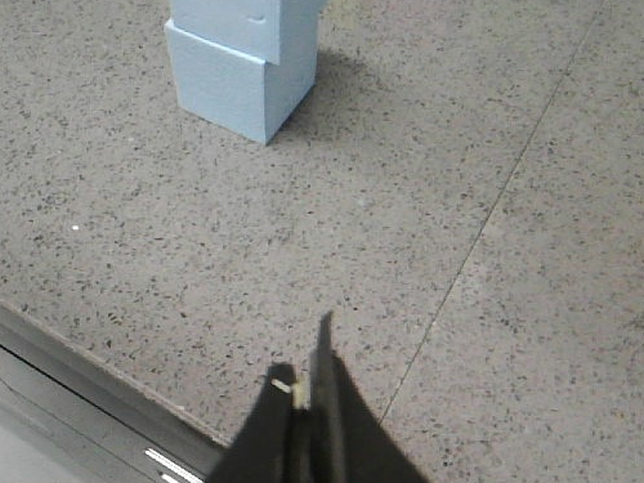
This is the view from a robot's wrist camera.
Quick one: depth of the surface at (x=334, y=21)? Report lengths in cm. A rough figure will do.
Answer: 42 centimetres
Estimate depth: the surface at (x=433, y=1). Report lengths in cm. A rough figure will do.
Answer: 44 centimetres
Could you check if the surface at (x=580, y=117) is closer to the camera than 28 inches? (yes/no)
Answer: yes
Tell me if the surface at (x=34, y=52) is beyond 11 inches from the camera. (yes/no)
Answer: yes
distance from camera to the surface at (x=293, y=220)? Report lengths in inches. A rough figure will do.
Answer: 13 inches
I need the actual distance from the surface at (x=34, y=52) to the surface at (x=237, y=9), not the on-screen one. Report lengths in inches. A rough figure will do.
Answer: 7 inches
